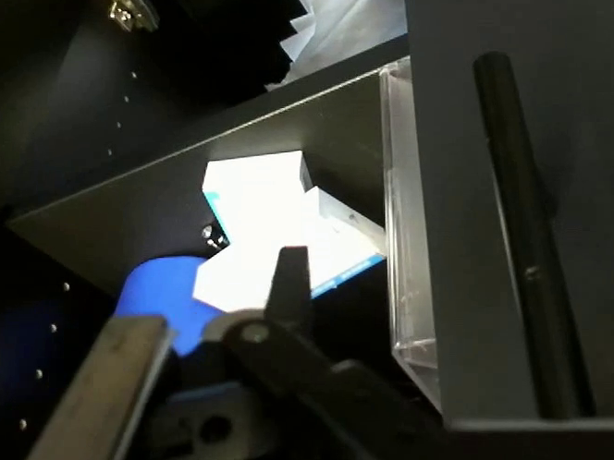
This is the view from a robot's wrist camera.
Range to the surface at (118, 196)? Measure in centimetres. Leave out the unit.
41.5
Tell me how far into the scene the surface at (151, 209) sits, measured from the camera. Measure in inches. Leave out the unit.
16.6
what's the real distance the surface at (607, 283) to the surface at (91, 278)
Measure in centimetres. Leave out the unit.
38.4
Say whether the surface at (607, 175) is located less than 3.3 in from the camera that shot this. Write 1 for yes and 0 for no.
0
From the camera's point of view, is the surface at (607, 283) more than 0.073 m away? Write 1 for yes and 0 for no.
1
